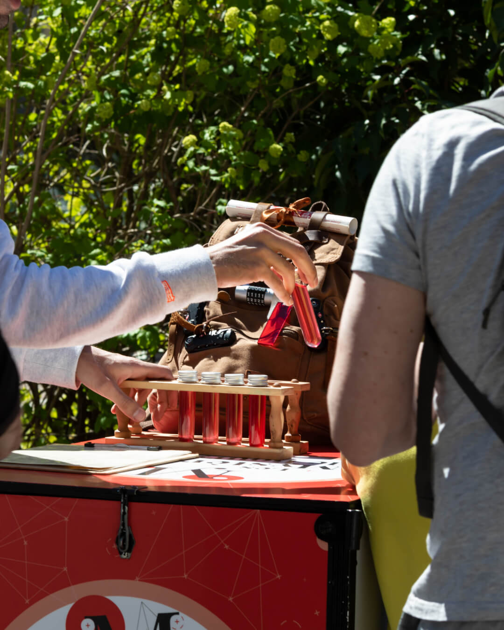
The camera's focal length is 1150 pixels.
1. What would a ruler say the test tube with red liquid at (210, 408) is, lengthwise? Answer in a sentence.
Taking its longest dimension, the test tube with red liquid at (210, 408) measures about 0.14 meters.
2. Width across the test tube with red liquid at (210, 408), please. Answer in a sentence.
To grasp the test tube with red liquid at (210, 408), the gripper must open about 0.03 meters.
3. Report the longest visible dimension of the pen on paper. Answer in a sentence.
The object referred to as the pen on paper is roughly 0.15 meters long.
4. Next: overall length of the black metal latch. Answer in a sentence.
From one end to the other, the black metal latch is roughly 0.11 meters.
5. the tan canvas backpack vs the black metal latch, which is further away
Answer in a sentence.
Of the tan canvas backpack and the black metal latch, the camera is farther from the tan canvas backpack.
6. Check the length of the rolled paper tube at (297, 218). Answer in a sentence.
The longest visible dimension of the rolled paper tube at (297, 218) is 0.27 meters.
